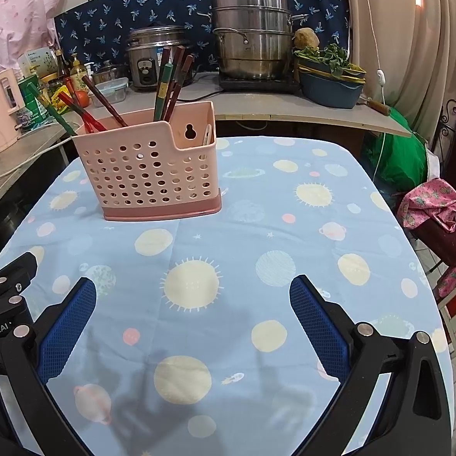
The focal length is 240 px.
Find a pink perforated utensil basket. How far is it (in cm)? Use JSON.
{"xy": [147, 170], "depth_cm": 29.7}
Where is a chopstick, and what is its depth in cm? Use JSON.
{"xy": [117, 116], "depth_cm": 30.4}
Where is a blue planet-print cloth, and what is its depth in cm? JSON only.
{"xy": [192, 357], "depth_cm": 19.9}
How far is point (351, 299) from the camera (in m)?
0.210
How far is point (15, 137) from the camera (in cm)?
58.7
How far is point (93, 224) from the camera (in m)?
0.357
